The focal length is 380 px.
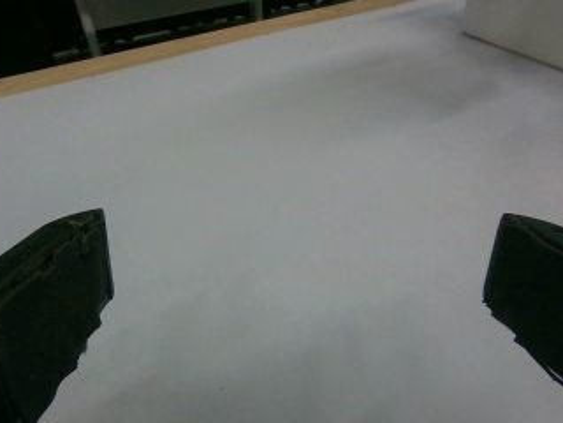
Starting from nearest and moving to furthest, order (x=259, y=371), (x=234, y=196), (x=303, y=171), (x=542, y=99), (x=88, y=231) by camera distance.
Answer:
(x=88, y=231) → (x=259, y=371) → (x=234, y=196) → (x=303, y=171) → (x=542, y=99)

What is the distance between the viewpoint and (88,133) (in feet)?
0.922

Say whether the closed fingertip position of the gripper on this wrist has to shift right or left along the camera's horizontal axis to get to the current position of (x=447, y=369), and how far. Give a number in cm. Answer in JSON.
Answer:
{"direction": "right", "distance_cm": 6.5}

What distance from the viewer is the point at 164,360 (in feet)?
0.525

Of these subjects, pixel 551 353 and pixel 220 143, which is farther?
pixel 220 143

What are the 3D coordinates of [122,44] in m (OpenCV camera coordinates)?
(-0.798, -0.832, 1.852)

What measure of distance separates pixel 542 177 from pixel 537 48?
20.0 centimetres

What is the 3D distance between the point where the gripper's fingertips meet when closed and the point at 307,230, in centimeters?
10.6

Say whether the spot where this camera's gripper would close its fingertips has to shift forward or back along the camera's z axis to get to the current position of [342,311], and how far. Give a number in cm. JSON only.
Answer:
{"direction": "forward", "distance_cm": 6.9}

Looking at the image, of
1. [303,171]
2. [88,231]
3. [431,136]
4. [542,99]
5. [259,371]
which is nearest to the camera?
[88,231]

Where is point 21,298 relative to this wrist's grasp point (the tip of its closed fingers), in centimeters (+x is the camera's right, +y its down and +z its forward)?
(-4.5, 0.7, -5.6)

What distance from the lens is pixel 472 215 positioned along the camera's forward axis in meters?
0.232

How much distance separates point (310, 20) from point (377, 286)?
0.448m

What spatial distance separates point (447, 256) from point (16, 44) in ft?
5.677

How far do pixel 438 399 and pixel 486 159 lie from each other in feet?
0.592

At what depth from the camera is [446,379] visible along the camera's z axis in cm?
16.0

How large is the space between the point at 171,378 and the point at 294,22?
0.497 metres

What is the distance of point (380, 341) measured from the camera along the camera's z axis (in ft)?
0.563

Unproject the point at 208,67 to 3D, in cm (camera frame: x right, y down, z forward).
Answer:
(-7.2, -14.0, 36.7)

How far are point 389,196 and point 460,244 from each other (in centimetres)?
4.9

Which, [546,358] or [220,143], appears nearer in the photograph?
[546,358]

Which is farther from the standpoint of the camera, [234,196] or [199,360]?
[234,196]

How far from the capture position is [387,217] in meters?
0.228

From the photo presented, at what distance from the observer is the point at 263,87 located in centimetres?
34.2

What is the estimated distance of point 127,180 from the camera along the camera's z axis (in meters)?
0.243

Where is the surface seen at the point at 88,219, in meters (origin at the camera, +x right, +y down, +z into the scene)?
(-0.041, 0.002, 0.078)

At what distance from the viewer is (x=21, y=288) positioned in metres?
0.057
